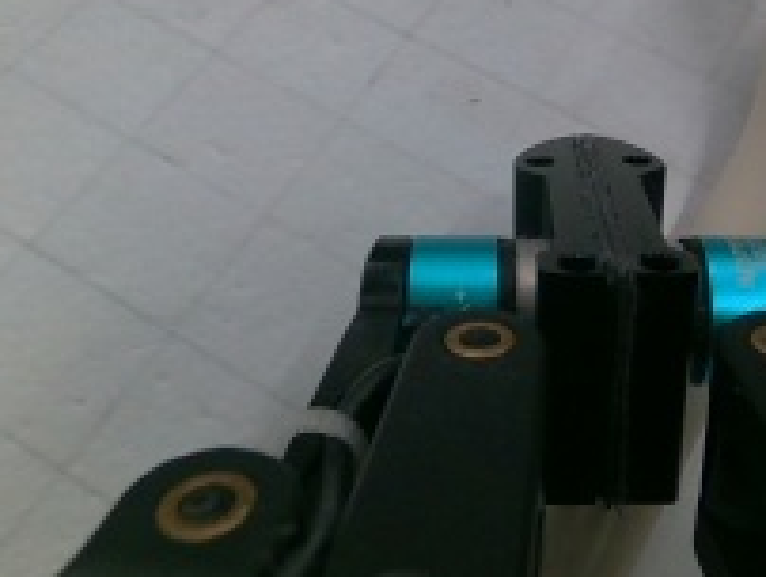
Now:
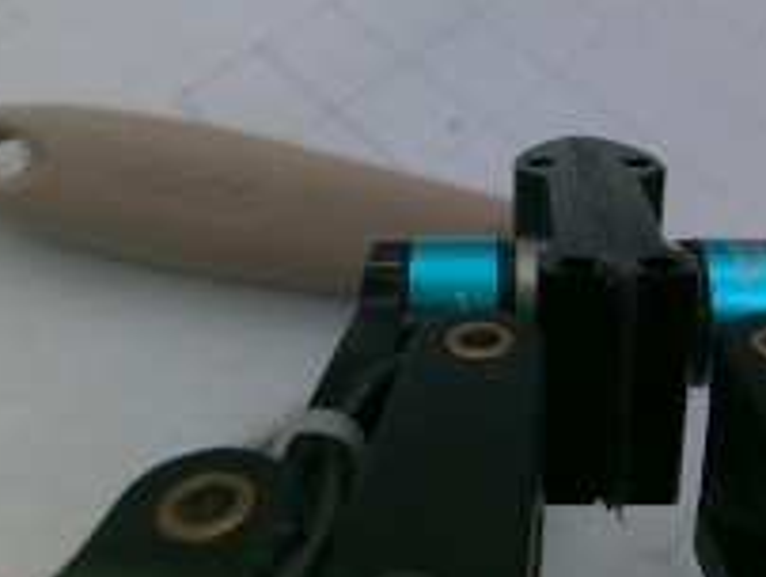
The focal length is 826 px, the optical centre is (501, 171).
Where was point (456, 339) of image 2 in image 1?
on the gripper
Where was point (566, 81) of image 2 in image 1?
[48, 257]
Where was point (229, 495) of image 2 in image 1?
on the gripper
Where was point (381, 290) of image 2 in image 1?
on the gripper
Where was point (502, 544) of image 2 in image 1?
on the gripper
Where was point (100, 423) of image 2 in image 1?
out of view
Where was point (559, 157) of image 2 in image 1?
on the gripper
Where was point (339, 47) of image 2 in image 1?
out of view
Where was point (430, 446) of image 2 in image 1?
on the gripper
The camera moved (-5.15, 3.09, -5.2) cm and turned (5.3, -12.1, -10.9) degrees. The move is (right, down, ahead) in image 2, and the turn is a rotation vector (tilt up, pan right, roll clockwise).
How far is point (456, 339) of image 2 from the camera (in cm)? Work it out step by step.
In image 1: it moves with the camera, so can't triangulate
Estimated depth ≈ 6.6 cm
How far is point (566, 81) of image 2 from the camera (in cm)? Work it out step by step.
In image 1: (48, 257)
Lens distortion: small
Corrected for the turn = (48, 257) rotated by (-5.3, 12.1, 10.9) degrees = (236, 259)
Shift in x = 236 − 566 = -330 px
Pixels from centre = 236 − 501 = -265 px
Depth = (focal length × move right − pixels from centre × move ahead) ÷ shift = (826 × (-5.15) − (-265) × (-5.2)) ÷ (-330) = (-4253.9 − 1378) ÷ (-330) = -5631.9 ÷ (-330) = 17.1 cm
